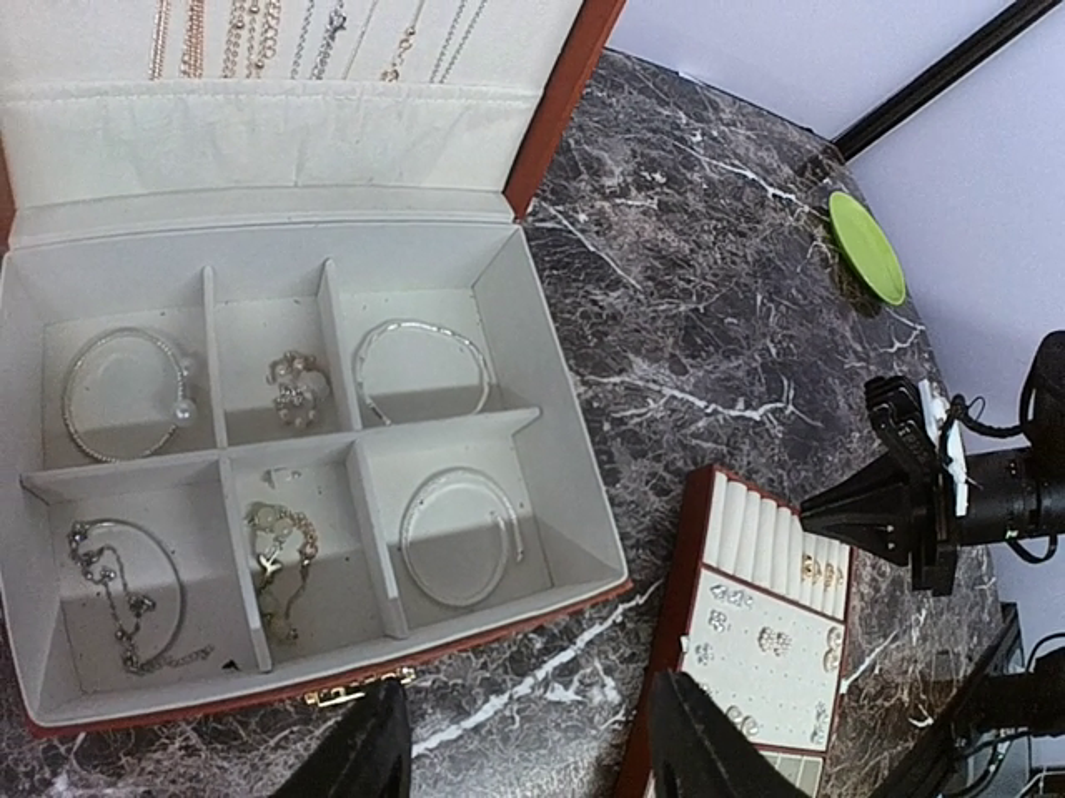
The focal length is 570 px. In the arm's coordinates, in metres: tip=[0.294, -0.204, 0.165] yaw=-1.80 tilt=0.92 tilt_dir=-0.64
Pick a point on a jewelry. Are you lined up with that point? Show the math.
Jewelry: pixel (138, 605)
Going straight down, the gripper lands at: (361, 657)
Error right in the image ≈ -0.095 m
Error up in the image ≈ 0.012 m
Image right, in the arm's axes = (cos(yaw), sin(yaw)) = (cos(-1.80), sin(-1.80)) = (-0.227, -0.974)
Image up, in the arm's axes = (-sin(yaw), cos(yaw)) = (0.974, -0.227)
Move = error right × image right + error up × image up = -0.095 × (-0.227, -0.974) + 0.012 × (0.974, -0.227) = (0.033, 0.090) m
Target = tip + move = (0.294, -0.204) + (0.033, 0.090) = (0.327, -0.114) m
Distance to move = √(0.033² + 0.090²) = 0.096 m
Lined up (within 0.02 m)? 0.096 ≥ 0.02, so no
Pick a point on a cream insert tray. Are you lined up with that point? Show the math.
Cream insert tray: pixel (238, 291)
Going straight down, the gripper lands at: (361, 657)
Error right in the image ≈ -0.073 m
Error up in the image ≈ 0.153 m
Image right, in the arm's axes = (cos(yaw), sin(yaw)) = (cos(-1.80), sin(-1.80)) = (-0.227, -0.974)
Image up, in the arm's axes = (-sin(yaw), cos(yaw)) = (0.974, -0.227)
Move = error right × image right + error up × image up = -0.073 × (-0.227, -0.974) + 0.153 × (0.974, -0.227) = (0.166, 0.036) m
Target = tip + move = (0.294, -0.204) + (0.166, 0.036) = (0.460, -0.168) m
Distance to move = √(0.166² + 0.036²) = 0.170 m
Lined up (within 0.02 m)? 0.170 ≥ 0.02, so no
